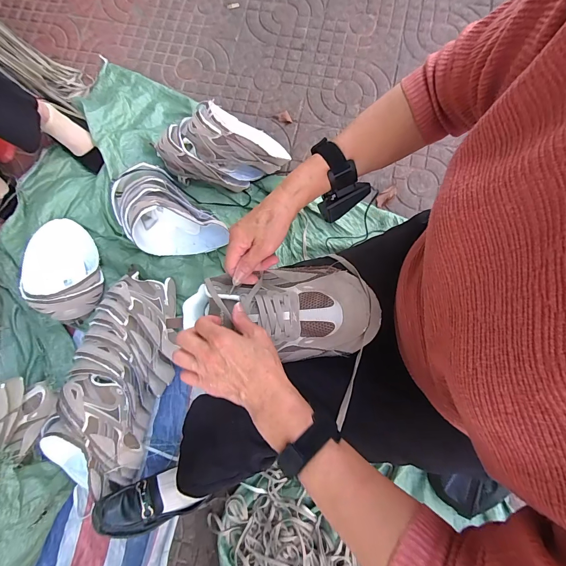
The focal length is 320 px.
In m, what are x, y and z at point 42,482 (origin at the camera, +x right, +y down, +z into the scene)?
(-0.479, 0.397, 0.640)

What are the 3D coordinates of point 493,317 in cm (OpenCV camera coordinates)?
(14.2, 2.3, 21.7)

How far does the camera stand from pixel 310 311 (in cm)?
40.9

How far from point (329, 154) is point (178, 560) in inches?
35.14

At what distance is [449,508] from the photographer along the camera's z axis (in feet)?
2.28

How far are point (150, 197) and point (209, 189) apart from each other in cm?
21.4

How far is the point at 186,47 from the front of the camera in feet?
3.23

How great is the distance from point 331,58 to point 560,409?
3.541 feet

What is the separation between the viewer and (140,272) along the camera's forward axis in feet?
2.65

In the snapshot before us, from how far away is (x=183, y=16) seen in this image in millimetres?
1002

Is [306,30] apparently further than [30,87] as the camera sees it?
Yes

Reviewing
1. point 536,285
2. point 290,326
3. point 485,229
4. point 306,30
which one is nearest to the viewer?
point 536,285

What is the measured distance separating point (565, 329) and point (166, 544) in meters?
0.89

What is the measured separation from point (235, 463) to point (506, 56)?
1.801ft

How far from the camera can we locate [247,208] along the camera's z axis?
2.839 ft

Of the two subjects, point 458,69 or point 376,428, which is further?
point 376,428

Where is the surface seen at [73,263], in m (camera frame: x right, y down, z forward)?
(-0.534, -0.051, 0.822)

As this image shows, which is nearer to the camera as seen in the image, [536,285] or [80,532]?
[536,285]

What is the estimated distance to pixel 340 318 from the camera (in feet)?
1.30

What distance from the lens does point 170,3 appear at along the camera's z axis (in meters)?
1.01

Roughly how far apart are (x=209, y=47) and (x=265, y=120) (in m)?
0.31

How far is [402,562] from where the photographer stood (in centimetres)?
24.3

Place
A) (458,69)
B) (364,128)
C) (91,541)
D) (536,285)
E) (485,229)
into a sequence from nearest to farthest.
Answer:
(536,285) < (485,229) < (458,69) < (364,128) < (91,541)
